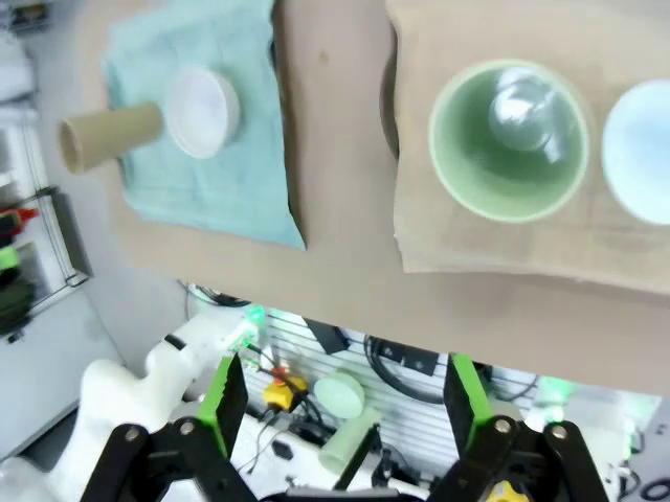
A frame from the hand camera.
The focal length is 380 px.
Query: Tell me if the green cup seen at <509, 138> is nearer to the camera than 10 cm. Return a boolean.
Result: false
Query: Tell me if the surface at <41, 364> is nearer to the camera than 220 cm. Return a boolean.
Result: false
Query: Tell me if the surface at <273, 186> is nearer to the camera than 24 cm. Return a boolean.
Result: false
Query: Tell me if the surface at <316, 156> is nearer to the camera than 20 cm. Return a boolean.
Result: false
Query: Tell me if the surface at <381, 474> is nearer to the camera than 160 cm. Return a boolean.
Result: true
